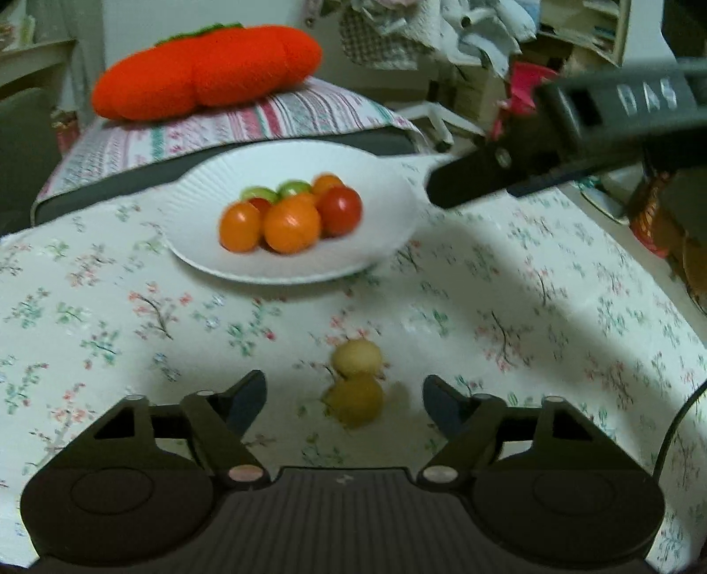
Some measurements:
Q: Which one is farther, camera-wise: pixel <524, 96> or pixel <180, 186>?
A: pixel <524, 96>
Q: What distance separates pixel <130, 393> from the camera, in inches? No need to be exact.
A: 7 inches
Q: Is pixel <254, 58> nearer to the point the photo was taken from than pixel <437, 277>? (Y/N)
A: N
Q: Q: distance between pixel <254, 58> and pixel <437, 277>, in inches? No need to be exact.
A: 14 inches
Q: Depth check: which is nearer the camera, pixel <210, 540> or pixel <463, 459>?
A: pixel <210, 540>
